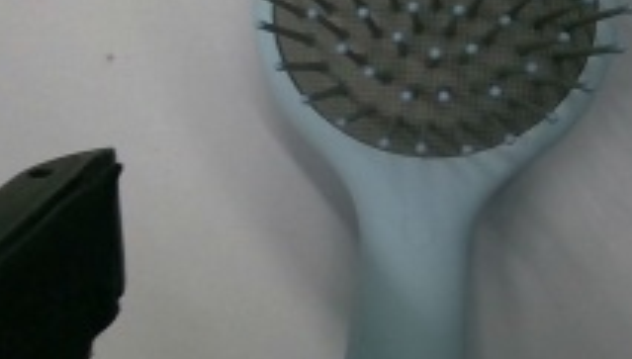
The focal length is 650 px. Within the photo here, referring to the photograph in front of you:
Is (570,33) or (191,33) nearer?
(570,33)

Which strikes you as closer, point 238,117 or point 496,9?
point 496,9

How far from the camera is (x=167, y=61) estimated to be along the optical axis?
147 mm

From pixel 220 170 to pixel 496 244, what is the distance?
0.201ft

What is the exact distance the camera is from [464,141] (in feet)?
0.380

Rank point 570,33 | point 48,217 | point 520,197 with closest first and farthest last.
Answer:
point 48,217 < point 570,33 < point 520,197

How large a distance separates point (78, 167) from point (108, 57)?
2.97 inches

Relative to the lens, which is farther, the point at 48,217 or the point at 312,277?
the point at 312,277

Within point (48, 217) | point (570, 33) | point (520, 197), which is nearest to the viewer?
point (48, 217)

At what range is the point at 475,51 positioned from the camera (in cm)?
11.5

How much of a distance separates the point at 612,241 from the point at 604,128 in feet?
0.076

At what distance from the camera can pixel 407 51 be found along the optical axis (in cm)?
11.7

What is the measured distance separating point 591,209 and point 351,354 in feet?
0.194

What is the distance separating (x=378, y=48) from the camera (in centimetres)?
11.6

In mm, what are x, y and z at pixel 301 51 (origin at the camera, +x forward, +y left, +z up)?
(114, 3, 23)

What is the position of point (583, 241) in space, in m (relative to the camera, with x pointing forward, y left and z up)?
(0.129, -0.054, -0.013)

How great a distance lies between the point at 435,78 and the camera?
0.116 m

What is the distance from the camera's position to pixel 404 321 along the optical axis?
0.101 m

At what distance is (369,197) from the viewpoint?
120mm

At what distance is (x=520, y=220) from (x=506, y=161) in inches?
0.82

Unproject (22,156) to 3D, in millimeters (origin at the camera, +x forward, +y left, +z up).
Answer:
(153, 67, 6)

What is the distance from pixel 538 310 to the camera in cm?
13.0

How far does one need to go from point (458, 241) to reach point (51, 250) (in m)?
0.065
